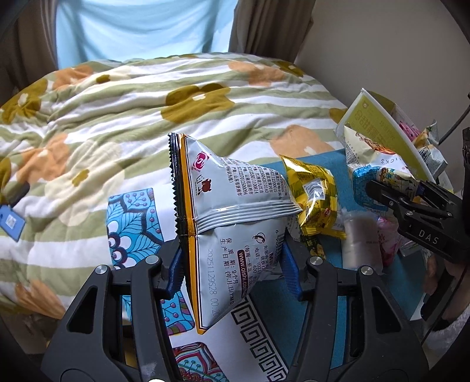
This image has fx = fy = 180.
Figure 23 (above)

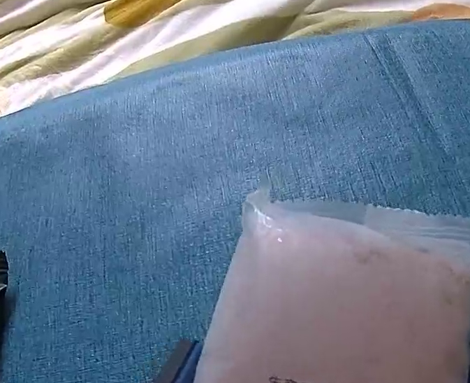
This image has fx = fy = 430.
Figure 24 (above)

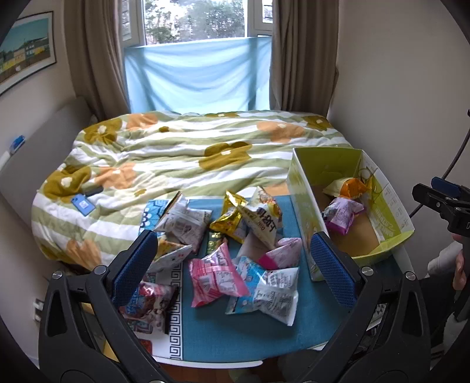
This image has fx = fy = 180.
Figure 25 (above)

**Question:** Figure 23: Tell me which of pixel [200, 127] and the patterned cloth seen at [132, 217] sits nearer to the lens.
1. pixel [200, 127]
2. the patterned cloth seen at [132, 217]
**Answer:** 2

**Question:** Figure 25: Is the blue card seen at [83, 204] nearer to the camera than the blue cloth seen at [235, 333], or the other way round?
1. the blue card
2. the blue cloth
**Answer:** 2

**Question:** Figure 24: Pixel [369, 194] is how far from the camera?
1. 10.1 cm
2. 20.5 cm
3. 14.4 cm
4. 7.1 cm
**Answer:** 3

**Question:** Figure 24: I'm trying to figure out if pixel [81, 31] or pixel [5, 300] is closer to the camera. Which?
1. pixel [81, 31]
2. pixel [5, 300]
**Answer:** 2

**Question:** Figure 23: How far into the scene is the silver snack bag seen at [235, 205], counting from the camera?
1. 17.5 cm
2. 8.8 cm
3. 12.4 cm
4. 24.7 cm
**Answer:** 2

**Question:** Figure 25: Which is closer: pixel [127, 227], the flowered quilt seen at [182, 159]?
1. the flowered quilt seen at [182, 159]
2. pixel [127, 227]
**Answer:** 2

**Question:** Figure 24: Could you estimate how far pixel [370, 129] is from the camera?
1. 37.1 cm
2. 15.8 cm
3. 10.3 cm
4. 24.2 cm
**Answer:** 2

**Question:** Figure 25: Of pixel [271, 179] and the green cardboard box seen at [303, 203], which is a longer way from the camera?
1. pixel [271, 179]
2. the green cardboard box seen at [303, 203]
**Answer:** 1

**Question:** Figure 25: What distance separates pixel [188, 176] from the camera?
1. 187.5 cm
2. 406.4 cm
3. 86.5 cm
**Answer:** 3

